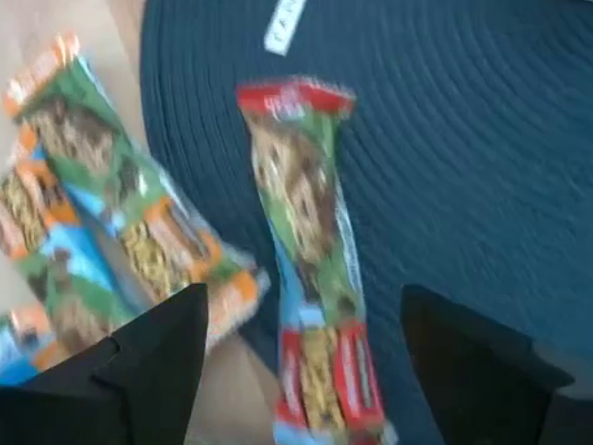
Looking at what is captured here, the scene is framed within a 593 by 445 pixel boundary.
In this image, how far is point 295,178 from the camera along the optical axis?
5.38 inches

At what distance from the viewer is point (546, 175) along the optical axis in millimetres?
158

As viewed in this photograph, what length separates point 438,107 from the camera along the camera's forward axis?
16.5 centimetres

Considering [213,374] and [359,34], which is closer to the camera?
[213,374]

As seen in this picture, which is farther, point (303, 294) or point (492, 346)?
point (303, 294)

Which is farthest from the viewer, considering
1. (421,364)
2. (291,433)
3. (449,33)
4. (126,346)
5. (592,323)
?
(449,33)

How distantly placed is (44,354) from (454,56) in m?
0.185

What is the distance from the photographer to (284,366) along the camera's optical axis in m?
0.132

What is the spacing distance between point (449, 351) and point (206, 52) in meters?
0.149

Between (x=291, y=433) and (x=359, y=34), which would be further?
(x=359, y=34)

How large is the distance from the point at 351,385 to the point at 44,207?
122 millimetres

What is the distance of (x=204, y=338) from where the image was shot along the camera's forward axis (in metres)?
0.099

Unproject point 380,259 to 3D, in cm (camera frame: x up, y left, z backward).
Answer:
(-1.3, -3.0, -15.5)

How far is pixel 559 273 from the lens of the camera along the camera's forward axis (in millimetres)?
152

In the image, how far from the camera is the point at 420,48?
0.170 metres

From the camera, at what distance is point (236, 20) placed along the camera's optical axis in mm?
177

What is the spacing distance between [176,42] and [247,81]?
0.037 meters

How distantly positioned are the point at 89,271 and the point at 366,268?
9.8 centimetres

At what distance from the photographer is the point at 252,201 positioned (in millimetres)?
162

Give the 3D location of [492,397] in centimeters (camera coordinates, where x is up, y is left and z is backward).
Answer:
(-2.9, -3.2, -7.2)

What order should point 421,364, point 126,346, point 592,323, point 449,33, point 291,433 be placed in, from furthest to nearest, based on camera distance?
point 449,33 → point 592,323 → point 291,433 → point 421,364 → point 126,346

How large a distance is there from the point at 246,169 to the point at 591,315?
0.130 meters

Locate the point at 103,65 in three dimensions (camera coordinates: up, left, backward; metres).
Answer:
(0.068, 0.084, -0.177)
